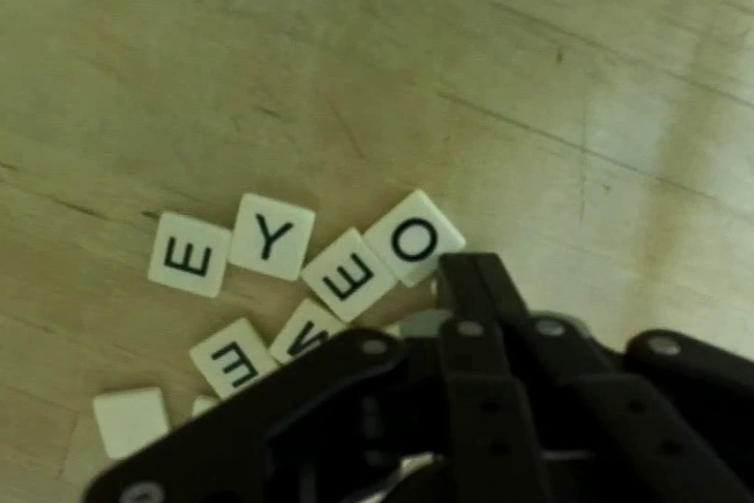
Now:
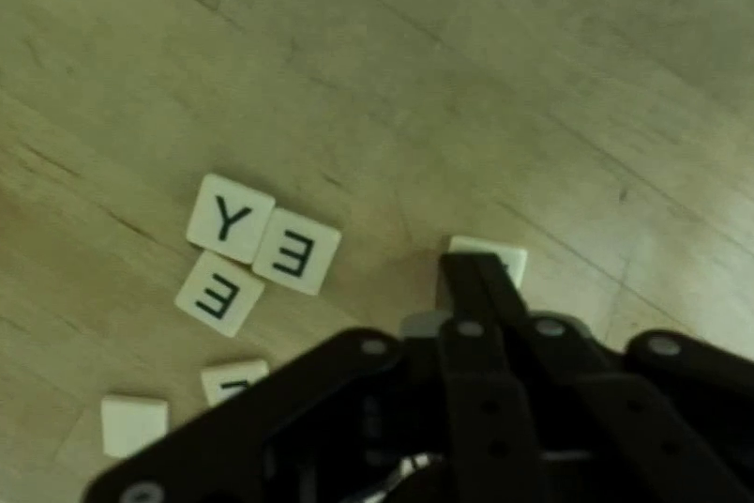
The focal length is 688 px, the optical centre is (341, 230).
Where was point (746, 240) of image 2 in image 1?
[693, 71]
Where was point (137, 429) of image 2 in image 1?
[134, 426]
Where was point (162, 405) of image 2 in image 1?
[155, 392]
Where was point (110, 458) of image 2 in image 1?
[109, 460]
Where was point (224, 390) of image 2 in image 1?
[215, 361]
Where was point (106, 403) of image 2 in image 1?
[98, 404]
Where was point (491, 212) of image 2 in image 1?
[434, 105]
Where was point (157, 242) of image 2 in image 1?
[110, 220]
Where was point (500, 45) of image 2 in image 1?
out of view
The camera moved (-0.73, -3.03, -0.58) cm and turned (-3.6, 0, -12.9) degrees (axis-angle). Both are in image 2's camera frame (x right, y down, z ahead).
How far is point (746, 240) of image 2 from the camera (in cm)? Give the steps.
In image 1: (693, 71)
Lens distortion: small
Without the rotation = (693, 71) rotated by (3.6, 0, 12.9) degrees = (729, 109)
Disparity in y = 109 − 240 = -131 px
Pixels from centre = 109 − 230 = -121 px
Depth = (focal length × move down − pixels from centre × move ahead) / disparity = (688 × (-3.03) − (-121) × (-0.58)) / (-131) = (-2084.64 − 70.18) / (-131) = -2154.82 / (-131) = 16.4 cm
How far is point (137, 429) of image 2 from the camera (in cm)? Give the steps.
In image 1: (134, 426)
Lens distortion: small
Without the rotation = (134, 426) rotated by (3.6, 0, 12.9) degrees = (104, 330)
Disparity in y = 330 − 429 = -99 px
Pixels from centre = 330 − 230 = 100 px
Depth = (focal length × move down − pixels from centre × move ahead) / disparity = (688 × (-3.03) − 100 × (-0.58)) / (-99) = (-2084.64 − (-58)) / (-99) = -2026.64 / (-99) = 20.5 cm
